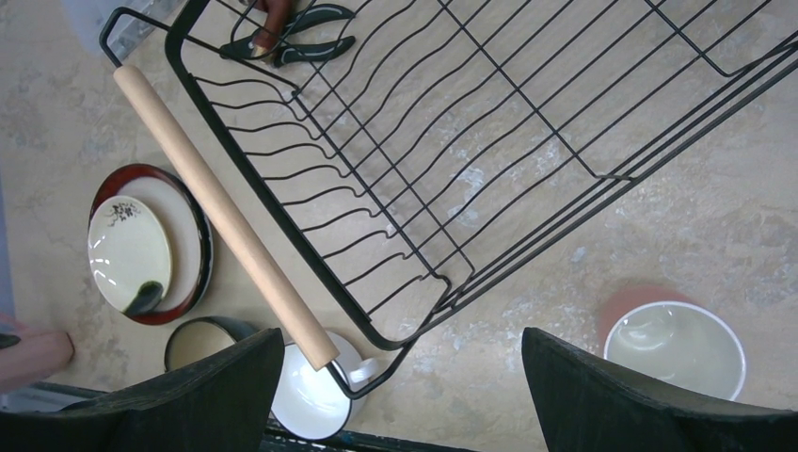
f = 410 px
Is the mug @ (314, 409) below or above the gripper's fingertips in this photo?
below

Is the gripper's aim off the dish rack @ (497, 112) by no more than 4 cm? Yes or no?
no

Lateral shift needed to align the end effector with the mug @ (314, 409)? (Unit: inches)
3.8 left

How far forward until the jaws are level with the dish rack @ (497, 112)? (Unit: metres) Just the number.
0.273

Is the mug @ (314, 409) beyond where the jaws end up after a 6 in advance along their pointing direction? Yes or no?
no

